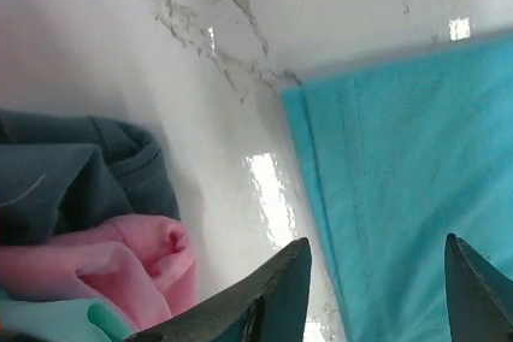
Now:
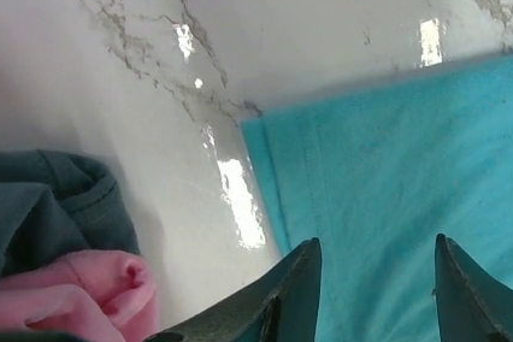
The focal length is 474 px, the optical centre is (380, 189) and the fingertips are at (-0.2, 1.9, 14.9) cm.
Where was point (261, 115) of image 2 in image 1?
[301, 84]
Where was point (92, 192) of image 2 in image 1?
[137, 157]
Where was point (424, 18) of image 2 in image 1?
out of view
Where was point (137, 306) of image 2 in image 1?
[179, 271]
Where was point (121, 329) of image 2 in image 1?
[163, 292]
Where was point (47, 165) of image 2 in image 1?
[97, 130]
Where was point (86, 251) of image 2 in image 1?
[130, 215]
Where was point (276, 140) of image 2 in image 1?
[315, 110]
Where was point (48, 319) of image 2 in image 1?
[96, 275]
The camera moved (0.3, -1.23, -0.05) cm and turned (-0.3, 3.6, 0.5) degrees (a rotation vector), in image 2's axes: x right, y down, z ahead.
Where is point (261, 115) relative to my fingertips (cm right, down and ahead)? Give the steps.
Match in image 1: (301, 84)
Lens distortion: small
Without the rotation = (301, 84) rotated by (0.3, -3.6, -0.5) degrees = (269, 81)
Shift in y = 81 - 115 = -34 px
Pixels from centre = 81 - 189 = -108 px
Depth = (focal length * move down - pixels from centre * move ahead) / shift = (474 * (-1.23) - (-108) * (-0.05)) / (-34) = (-583.02 - 5.4) / (-34) = -588.42 / (-34) = 17.3 cm
Right of the camera = (x - centre x) * depth / focal length = (261 - 380) * 17.3 / 474 = -4.3 cm
Down from the camera = (y - centre y) * depth / focal length = (115 - 189) * 17.3 / 474 = -2.7 cm
Offset = (right, down, depth) - fingertips = (-4.3, -2.7, 17.3) - (-0.2, 1.9, 14.9) = (-4.1, -4.6, 2.4) cm
If I closed now, would that point be between the fingertips? no
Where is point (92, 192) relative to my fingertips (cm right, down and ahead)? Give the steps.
Match in image 1: (137, 157)
Lens distortion: small
Without the rotation = (137, 157) rotated by (0.3, -3.6, -0.5) degrees = (98, 156)
Shift in y = 156 - 192 = -36 px
Pixels from centre = 156 - 189 = -33 px
Depth = (focal length * move down - pixels from centre * move ahead) / shift = (474 * (-1.23) - (-33) * (-0.05)) / (-36) = (-583.02 - 1.65) / (-36) = -584.67 / (-36) = 16.2 cm
Right of the camera ~ -10.0 cm
Down from the camera ~ 0.1 cm
Offset = (right, down, depth) - fingertips = (-10.0, 0.1, 16.2) - (-0.2, 1.9, 14.9) = (-9.8, -1.8, 1.3) cm
If I closed now, would that point be between the fingertips? no
